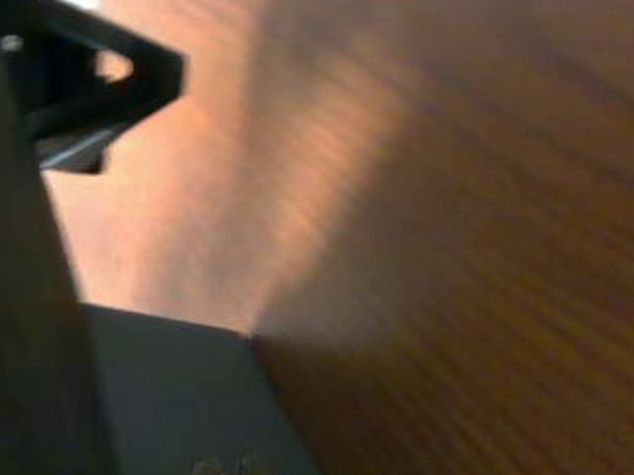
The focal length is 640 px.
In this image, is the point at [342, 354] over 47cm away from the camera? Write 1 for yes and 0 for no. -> 0
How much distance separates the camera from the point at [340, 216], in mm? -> 261mm
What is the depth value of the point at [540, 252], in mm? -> 181mm
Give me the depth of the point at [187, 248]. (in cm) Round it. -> 39cm
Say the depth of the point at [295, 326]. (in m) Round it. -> 0.27m
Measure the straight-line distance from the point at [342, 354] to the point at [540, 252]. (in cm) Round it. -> 9cm
